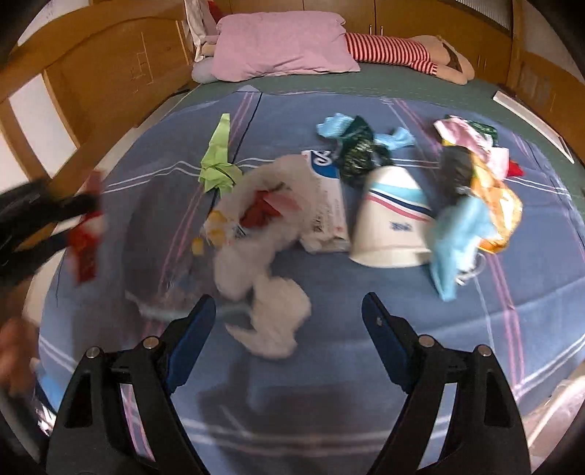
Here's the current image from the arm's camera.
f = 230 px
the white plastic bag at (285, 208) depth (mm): 165
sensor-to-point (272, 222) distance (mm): 169
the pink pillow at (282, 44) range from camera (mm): 532
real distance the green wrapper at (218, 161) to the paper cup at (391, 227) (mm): 216
